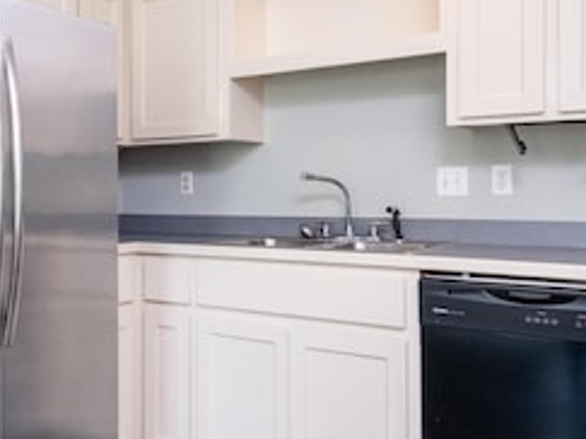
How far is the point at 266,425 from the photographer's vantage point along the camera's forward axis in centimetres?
265

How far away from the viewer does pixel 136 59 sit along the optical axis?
3.26 m

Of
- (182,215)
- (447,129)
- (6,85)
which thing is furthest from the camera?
(182,215)

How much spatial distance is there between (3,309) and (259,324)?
3.29 ft

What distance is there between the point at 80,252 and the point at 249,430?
3.17 ft

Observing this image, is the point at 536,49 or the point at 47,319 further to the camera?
the point at 536,49

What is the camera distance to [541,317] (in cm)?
221

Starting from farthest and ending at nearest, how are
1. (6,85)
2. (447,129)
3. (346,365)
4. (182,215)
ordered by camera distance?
(182,215)
(447,129)
(346,365)
(6,85)

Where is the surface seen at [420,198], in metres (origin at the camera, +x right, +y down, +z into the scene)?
(0.49, -0.09, 3.01)

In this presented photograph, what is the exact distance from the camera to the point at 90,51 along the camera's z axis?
2.25 m

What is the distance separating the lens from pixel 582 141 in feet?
8.99

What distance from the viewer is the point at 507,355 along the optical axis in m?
2.25

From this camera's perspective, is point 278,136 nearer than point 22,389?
No

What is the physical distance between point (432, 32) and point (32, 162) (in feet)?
5.39

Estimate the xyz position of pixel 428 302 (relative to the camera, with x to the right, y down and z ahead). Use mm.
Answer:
(403, 257, 2351)

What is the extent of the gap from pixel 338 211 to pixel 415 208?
34 centimetres

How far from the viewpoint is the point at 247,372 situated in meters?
2.67

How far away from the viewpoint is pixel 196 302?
108 inches

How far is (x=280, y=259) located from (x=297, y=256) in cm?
7

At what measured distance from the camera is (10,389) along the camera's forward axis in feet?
6.52

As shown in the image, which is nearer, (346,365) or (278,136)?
(346,365)

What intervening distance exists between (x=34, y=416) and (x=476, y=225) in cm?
180

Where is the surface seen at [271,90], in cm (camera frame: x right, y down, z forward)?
(-12, -61, 329)
